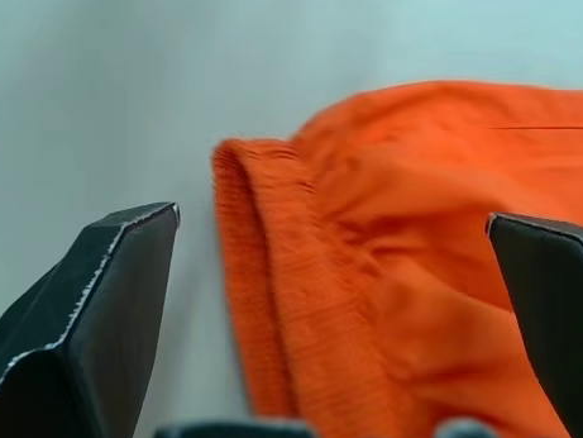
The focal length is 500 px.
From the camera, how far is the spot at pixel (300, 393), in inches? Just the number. 4.2
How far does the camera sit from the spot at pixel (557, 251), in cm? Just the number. 7.9
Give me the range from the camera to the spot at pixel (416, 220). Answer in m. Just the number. 0.125
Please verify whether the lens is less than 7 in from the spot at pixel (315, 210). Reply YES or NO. YES
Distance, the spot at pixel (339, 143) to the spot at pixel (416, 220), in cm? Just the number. 3.0
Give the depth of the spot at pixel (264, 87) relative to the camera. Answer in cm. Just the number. 17.2
